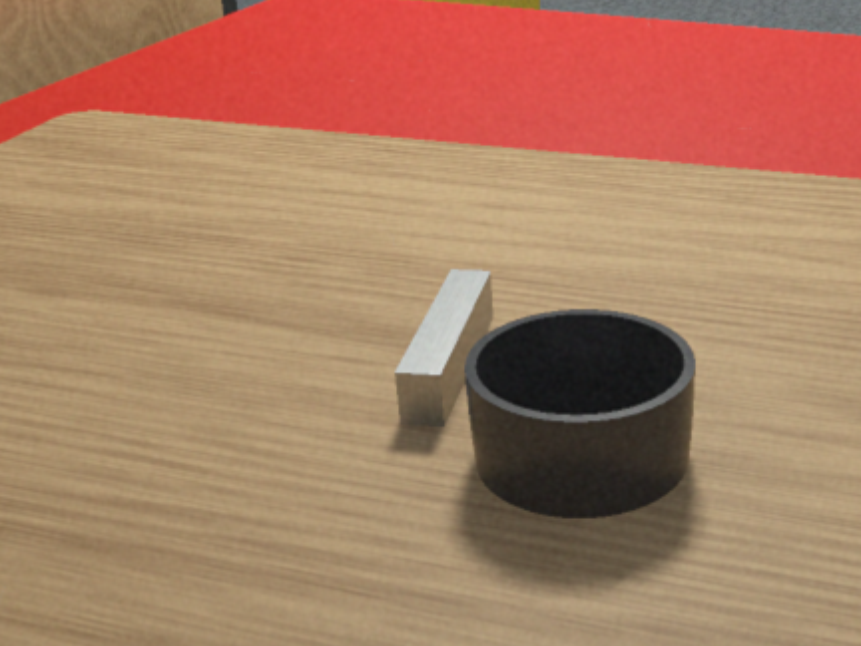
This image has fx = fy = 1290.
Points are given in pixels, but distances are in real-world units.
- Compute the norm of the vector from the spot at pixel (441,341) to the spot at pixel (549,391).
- 4cm
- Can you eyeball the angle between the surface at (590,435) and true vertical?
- 1 degree
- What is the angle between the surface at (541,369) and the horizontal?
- 88 degrees
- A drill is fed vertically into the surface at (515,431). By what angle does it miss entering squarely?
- 89 degrees
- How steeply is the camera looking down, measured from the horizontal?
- 27 degrees
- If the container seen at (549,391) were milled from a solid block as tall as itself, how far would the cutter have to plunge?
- 3cm
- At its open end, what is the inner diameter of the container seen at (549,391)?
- 6cm
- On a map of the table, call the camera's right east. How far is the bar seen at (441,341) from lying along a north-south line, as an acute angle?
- 16 degrees
